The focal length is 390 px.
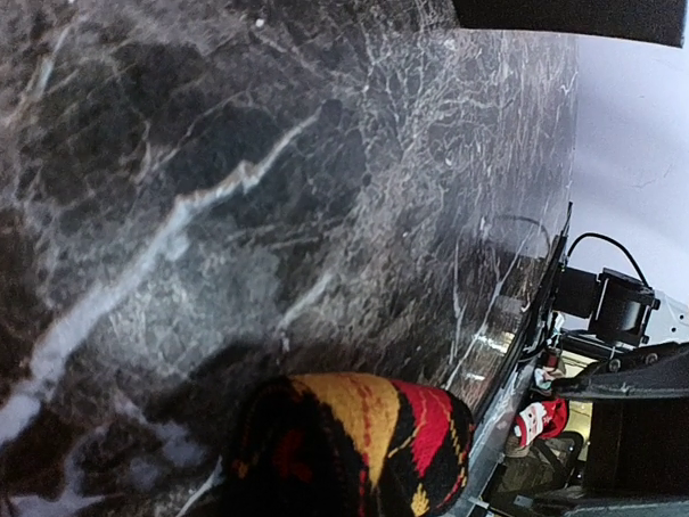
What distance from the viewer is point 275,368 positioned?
0.082 metres

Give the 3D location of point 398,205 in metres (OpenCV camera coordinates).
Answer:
(0.015, -0.015, 0.107)

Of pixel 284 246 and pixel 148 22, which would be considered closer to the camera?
pixel 148 22

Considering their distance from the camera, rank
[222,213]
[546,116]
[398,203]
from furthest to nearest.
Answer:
1. [546,116]
2. [398,203]
3. [222,213]

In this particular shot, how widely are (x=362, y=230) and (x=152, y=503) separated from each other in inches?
3.08

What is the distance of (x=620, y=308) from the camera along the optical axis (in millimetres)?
403

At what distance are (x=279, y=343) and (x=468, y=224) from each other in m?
0.107

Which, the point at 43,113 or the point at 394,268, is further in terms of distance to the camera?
the point at 394,268

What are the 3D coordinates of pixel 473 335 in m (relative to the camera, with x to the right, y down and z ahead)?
(0.073, 0.044, 0.211)

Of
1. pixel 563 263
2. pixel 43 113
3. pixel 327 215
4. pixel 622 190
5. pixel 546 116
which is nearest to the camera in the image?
pixel 43 113

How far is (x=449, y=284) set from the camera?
0.511ft

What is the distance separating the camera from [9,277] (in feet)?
0.118

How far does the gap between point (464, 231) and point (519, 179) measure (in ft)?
0.318

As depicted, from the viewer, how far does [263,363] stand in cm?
7.8

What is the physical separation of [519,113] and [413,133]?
0.131 meters

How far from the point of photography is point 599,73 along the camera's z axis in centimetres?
47.2

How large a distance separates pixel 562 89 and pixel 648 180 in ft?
1.116

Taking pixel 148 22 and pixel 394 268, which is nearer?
pixel 148 22

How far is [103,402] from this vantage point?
50mm

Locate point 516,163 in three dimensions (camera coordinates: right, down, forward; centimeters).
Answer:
(10.0, -5.5, 20.9)

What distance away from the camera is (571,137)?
44.1 cm

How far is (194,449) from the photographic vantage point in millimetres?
67
